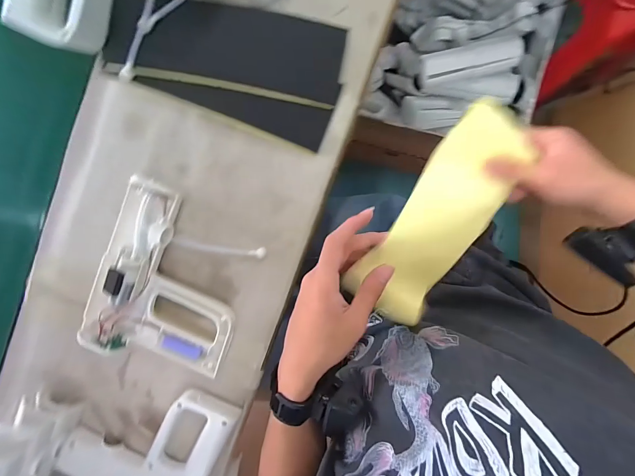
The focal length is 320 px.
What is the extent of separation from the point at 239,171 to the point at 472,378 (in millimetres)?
340

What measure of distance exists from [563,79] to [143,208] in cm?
97.9

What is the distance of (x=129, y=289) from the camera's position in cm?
39.5

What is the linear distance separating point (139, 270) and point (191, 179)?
133 mm

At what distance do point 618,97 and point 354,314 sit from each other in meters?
0.84

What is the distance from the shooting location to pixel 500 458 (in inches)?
6.90

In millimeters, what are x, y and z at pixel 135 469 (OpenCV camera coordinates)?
(-250, 318, 426)

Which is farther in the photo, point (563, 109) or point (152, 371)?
point (563, 109)

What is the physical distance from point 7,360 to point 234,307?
34.8 centimetres

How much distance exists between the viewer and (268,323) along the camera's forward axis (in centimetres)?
41.8

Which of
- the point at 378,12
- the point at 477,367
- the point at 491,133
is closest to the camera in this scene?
the point at 477,367

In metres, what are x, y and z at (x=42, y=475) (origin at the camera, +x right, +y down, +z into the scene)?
(-0.346, 0.300, 0.390)

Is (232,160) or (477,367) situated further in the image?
(232,160)

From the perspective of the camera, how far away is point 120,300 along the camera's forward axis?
395mm

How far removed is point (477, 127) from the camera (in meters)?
0.34

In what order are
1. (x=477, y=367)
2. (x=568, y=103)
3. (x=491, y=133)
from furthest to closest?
1. (x=568, y=103)
2. (x=491, y=133)
3. (x=477, y=367)

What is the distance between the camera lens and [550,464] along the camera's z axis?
0.16 meters

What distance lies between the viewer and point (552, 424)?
0.17 meters

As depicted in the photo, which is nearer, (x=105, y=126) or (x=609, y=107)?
(x=105, y=126)

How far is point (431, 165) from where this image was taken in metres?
0.34

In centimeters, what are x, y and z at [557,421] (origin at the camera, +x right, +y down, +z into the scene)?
(13.2, 10.2, 17.5)

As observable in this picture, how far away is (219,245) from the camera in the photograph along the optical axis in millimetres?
416

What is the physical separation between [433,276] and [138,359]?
402 mm
